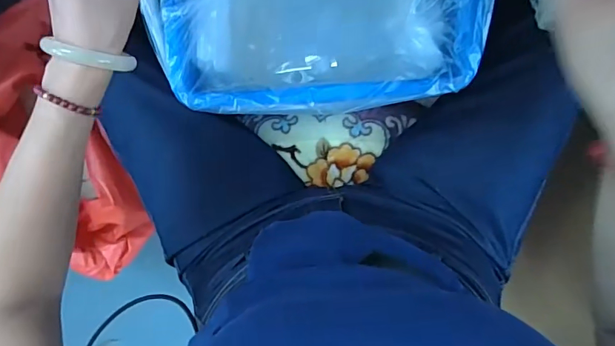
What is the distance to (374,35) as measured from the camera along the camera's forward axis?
648mm

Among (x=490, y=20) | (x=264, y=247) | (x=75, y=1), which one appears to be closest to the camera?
(x=75, y=1)

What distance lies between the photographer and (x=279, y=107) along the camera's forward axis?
1.710 feet

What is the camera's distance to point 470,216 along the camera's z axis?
558 millimetres

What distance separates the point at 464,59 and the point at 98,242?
697 millimetres

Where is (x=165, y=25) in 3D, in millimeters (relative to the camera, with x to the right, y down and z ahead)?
(-168, -174, 516)

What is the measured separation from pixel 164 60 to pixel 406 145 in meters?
0.33

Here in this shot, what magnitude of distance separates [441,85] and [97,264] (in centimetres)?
66.1

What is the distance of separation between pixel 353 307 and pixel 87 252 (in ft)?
2.24

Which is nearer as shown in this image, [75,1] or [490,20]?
[75,1]

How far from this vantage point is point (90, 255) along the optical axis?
0.81 metres

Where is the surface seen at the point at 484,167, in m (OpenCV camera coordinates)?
(0.200, -0.008, 0.562)

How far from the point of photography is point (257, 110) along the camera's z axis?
0.52m

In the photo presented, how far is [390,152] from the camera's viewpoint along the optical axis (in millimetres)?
626

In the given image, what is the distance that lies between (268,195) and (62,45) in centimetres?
30.2

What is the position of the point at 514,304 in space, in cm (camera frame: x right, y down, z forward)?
(34.7, 22.2, 85.5)

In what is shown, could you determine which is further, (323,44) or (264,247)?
(323,44)

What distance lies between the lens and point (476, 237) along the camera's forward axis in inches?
21.57

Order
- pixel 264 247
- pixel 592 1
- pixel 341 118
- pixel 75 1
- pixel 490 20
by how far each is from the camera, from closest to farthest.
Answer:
1. pixel 592 1
2. pixel 75 1
3. pixel 264 247
4. pixel 490 20
5. pixel 341 118

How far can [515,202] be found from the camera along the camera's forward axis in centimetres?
55.3

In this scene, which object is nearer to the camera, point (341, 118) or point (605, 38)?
point (605, 38)

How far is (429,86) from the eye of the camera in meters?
0.52

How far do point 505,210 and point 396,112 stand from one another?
0.622 feet
